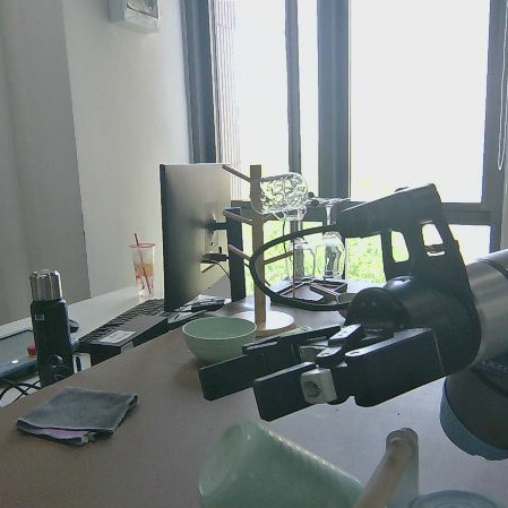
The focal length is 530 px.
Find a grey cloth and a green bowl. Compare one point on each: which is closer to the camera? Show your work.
Grey cloth: pixel (79, 413), depth ≈ 72.8 cm
Green bowl: pixel (213, 345), depth ≈ 88.5 cm
Depths: 72.8 < 88.5
Closer: grey cloth
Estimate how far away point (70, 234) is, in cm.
259.8
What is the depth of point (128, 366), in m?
0.928
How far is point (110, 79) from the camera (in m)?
2.673
